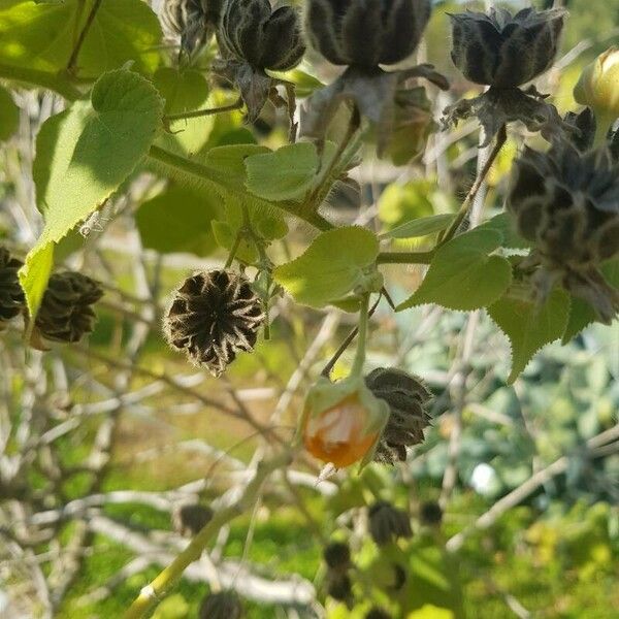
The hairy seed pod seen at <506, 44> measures 2 cm across.
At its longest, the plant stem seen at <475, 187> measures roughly 3 cm.
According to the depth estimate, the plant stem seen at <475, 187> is 26 cm from the camera.
